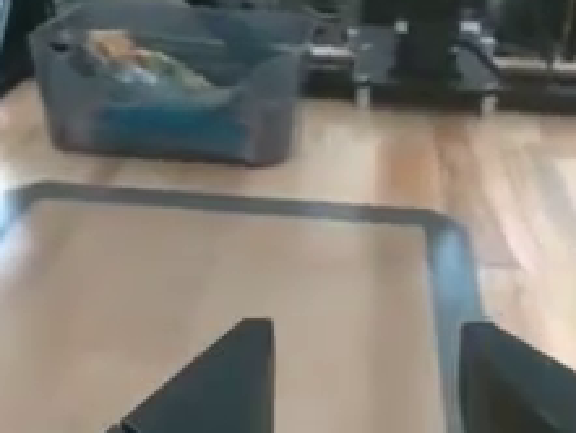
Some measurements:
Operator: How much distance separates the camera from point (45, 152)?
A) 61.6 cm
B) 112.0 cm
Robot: A) 61.6 cm
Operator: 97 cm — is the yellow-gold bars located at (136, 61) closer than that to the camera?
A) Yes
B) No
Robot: A) Yes
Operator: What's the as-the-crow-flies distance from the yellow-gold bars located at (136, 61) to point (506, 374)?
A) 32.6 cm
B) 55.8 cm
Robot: B) 55.8 cm
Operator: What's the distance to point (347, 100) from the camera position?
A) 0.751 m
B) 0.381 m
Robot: A) 0.751 m
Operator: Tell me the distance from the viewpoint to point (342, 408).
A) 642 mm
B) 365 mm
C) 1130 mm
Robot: B) 365 mm
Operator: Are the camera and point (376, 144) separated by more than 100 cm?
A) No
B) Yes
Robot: A) No
